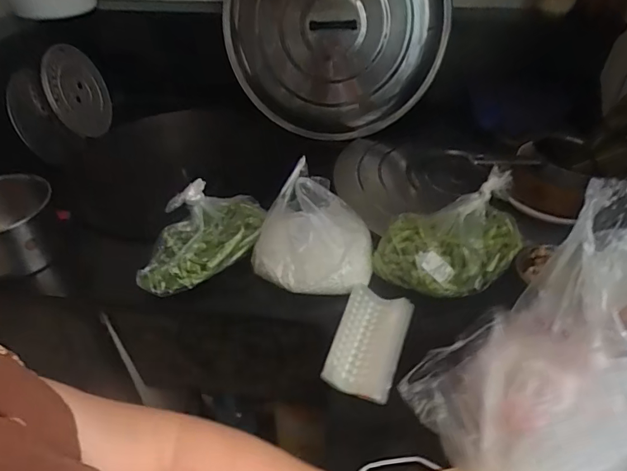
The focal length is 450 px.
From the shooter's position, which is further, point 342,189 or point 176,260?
point 342,189

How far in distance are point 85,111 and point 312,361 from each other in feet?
2.719

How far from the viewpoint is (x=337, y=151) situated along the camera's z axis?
1.147 m

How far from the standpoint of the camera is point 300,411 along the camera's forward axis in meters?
0.935

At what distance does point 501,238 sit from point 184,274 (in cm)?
53.0

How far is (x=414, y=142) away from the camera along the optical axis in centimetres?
115.0

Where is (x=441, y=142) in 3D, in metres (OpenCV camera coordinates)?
(0.327, -0.237, 1.141)

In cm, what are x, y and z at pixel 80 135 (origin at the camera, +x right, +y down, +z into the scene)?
(-58.3, -25.1, 111.7)

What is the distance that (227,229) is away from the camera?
0.771m

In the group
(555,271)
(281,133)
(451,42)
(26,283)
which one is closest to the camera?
(555,271)

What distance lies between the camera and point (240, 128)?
124.8cm

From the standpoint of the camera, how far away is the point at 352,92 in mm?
1077

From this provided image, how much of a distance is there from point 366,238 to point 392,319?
145 mm

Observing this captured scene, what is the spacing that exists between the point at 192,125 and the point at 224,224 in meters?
0.588

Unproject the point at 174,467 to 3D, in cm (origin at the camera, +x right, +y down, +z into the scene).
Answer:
(-10.4, 17.4, 33.5)

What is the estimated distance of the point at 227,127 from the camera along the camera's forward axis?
125.2 centimetres

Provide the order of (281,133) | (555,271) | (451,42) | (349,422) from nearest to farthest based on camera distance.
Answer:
1. (555,271)
2. (349,422)
3. (451,42)
4. (281,133)

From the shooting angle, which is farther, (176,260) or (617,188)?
(176,260)

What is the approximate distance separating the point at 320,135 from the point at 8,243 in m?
0.717

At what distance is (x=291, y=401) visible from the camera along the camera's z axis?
3.062 ft

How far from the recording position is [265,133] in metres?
1.228

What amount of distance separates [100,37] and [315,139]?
53.1 centimetres
